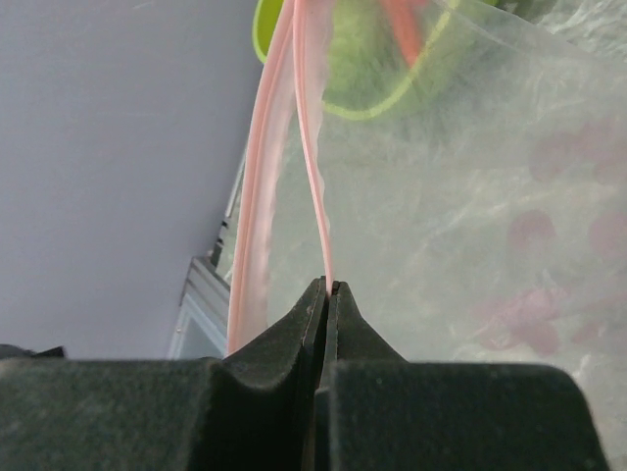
From the viewpoint of this shot, is the surface at <271, 355> under 0.04 meters away? Answer yes or no.
no

Could you check which is nearer to the camera, the surface at <33, 153> or the surface at <232, 227>?
The surface at <33, 153>.

How far away from the viewer does the surface at <556, 182> sit?
It's roughly 0.329 meters from the lens.

